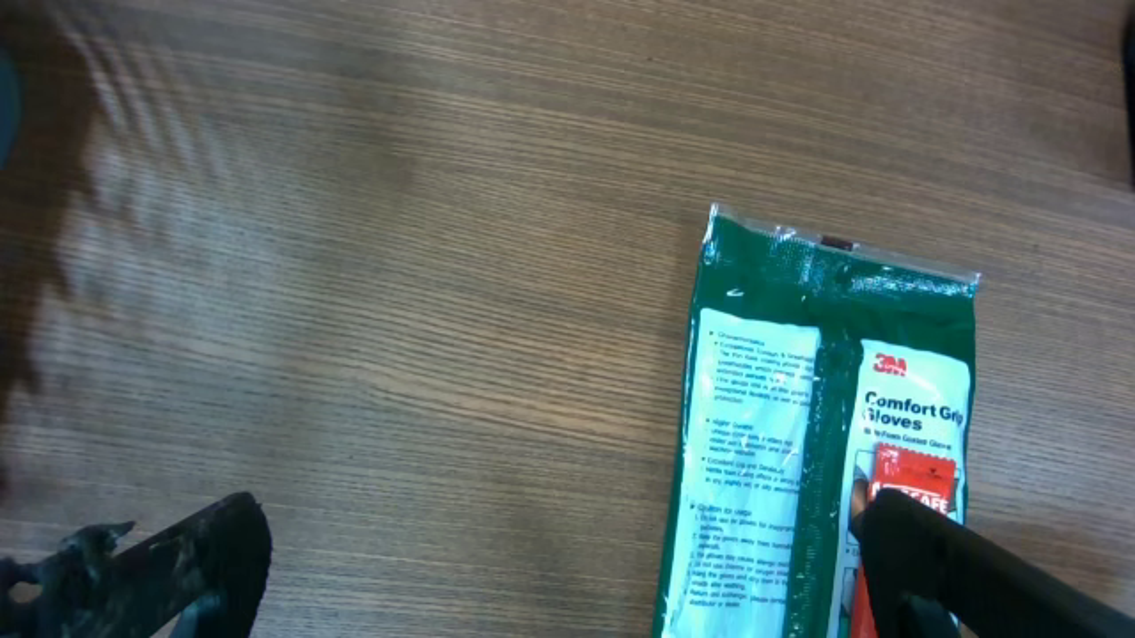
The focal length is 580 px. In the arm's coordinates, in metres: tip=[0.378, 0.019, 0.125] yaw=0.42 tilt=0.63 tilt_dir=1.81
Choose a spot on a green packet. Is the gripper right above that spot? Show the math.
Green packet: at (829, 355)
Going straight down, the gripper lands at: (522, 461)
Offset right in the image ≈ 0.126 m
Offset up in the image ≈ 0.044 m
Image right, in the arm's axes = (cos(yaw), sin(yaw)) = (cos(0.42), sin(0.42)) = (0.913, 0.408)
Image up, in the arm's axes = (-sin(yaw), cos(yaw)) = (-0.408, 0.913)
Move = offset right × image right + offset up × image up = 0.126 × (0.913, 0.408) + 0.044 × (-0.408, 0.913) = (0.097, 0.092) m
Goal = tip + move = (0.378, 0.019) + (0.097, 0.092) = (0.475, 0.111) m
Length of the move = √(0.097² + 0.092²) = 0.134 m
Lined up (within 0.02 m)? 0.134 ≥ 0.02, so no
